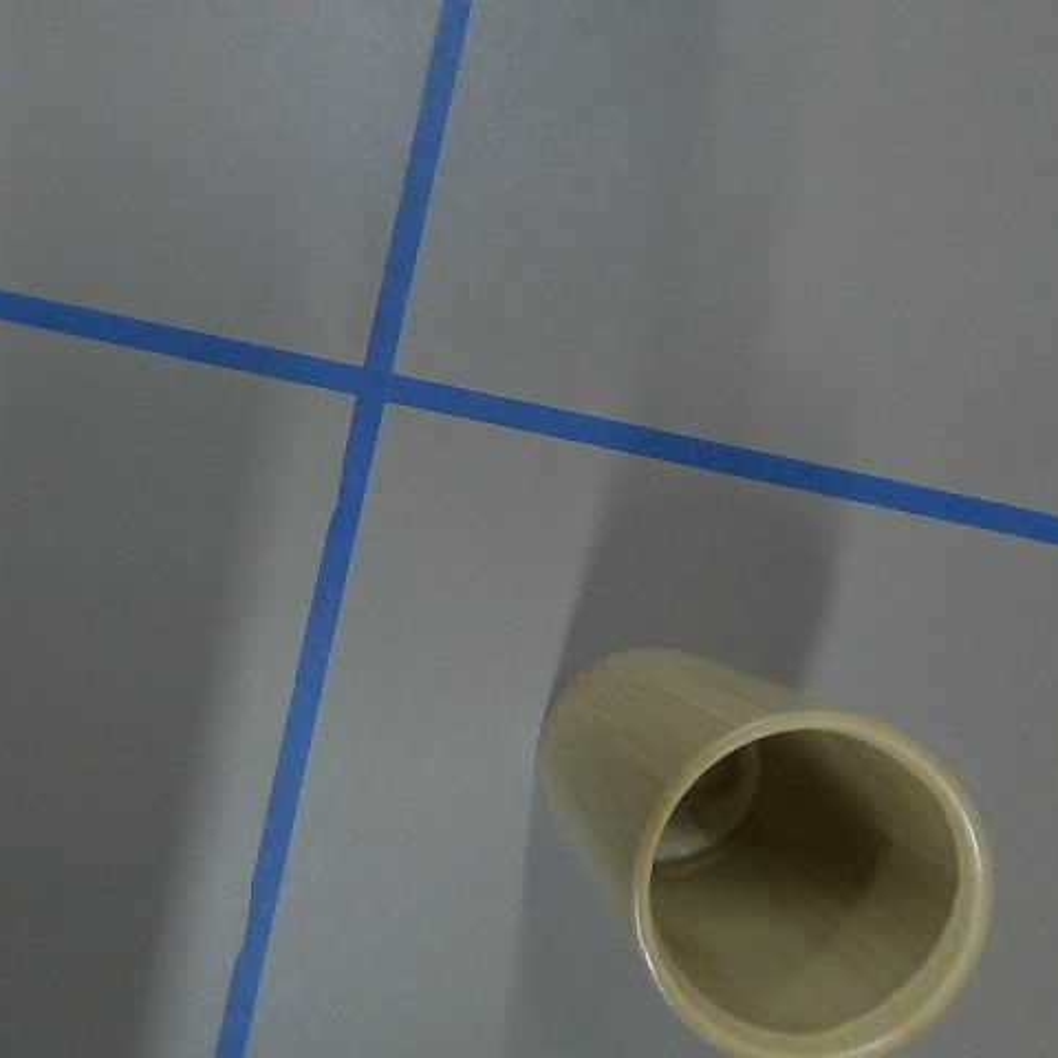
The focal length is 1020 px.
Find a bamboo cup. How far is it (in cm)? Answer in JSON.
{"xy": [790, 858], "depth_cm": 30.9}
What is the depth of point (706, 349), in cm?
35.4
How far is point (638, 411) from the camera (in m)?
0.35
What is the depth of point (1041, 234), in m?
0.35
